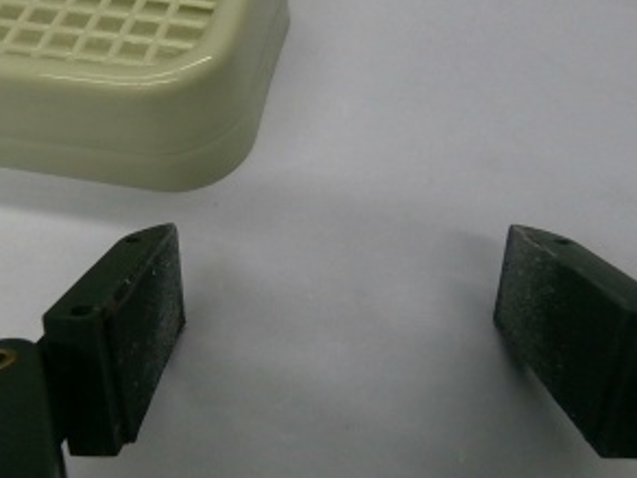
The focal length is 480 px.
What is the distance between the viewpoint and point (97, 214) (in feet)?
0.376

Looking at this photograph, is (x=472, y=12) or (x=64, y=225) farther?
(x=472, y=12)

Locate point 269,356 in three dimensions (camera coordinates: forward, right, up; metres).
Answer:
(0.100, -0.010, -0.025)

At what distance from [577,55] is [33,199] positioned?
0.529ft

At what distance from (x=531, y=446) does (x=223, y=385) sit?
0.203 feet

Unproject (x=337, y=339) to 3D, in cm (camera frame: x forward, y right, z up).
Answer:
(10.2, 0.4, -2.2)

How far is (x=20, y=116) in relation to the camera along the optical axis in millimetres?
102

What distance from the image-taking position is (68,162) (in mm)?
113

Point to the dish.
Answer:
[73, 77]

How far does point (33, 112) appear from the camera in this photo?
3.96 inches

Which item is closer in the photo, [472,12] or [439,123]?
[439,123]

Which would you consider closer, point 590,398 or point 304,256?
point 590,398

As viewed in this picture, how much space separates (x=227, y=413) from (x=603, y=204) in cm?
10.4

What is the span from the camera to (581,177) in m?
0.126

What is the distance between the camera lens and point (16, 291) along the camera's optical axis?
0.104 m

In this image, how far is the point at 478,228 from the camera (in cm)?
11.7

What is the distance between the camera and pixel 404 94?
138 millimetres
